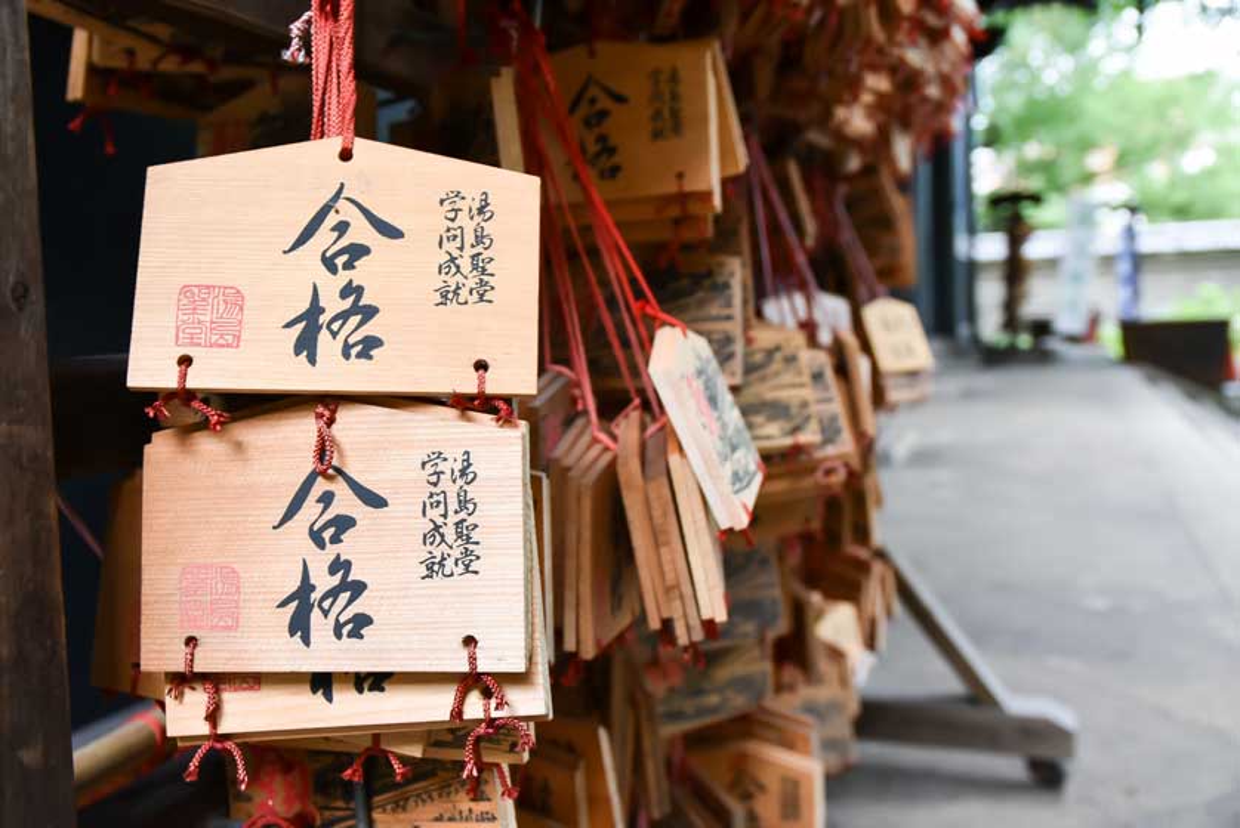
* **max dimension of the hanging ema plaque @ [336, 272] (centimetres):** 14.3
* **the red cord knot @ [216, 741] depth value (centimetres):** 61.5
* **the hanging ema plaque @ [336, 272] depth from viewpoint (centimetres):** 60.9
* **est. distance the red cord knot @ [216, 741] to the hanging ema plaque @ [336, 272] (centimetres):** 17.5
